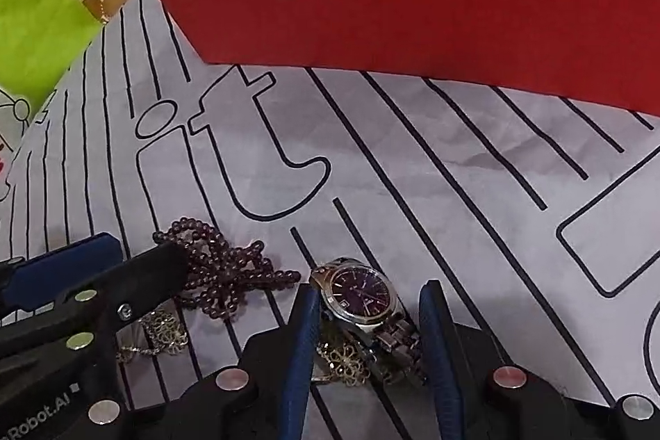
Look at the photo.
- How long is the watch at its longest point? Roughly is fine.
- 2in
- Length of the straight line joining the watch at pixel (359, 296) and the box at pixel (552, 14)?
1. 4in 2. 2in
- 1.
